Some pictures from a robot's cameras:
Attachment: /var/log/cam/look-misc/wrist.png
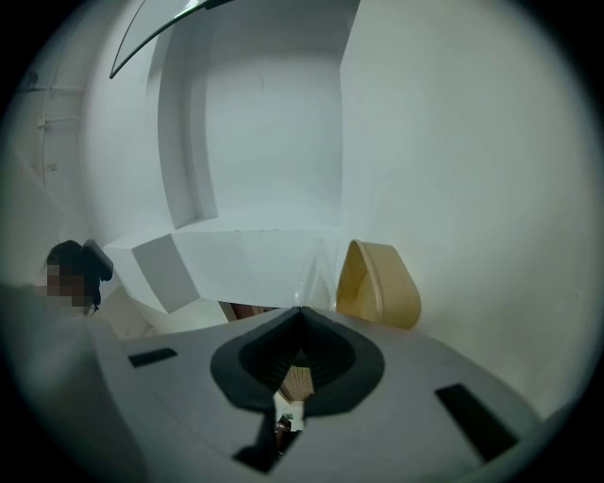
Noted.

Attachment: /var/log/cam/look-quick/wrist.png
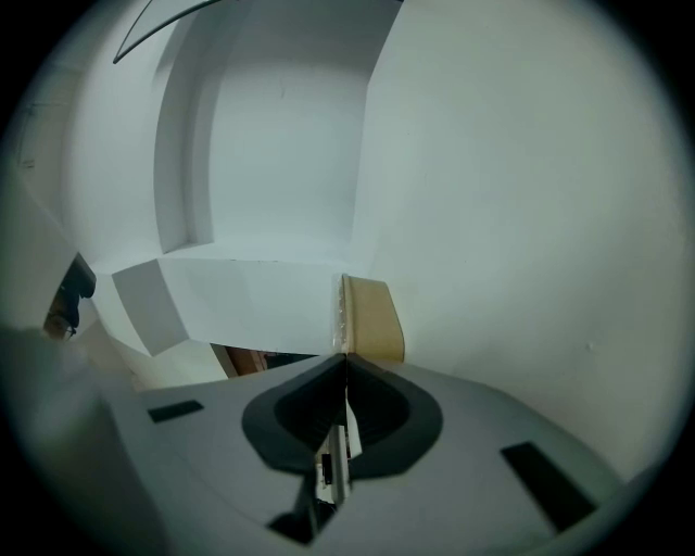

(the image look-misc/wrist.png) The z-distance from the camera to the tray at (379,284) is 10.4 cm.
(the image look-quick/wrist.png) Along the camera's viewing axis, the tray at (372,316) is 12.9 cm out.
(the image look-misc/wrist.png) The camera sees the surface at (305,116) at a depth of 45.1 cm.
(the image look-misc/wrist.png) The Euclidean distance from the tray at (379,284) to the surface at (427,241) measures 5.3 cm.
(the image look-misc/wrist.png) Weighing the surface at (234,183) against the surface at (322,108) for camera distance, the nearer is the surface at (322,108).
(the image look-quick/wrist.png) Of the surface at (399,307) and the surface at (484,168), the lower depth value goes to the surface at (484,168).
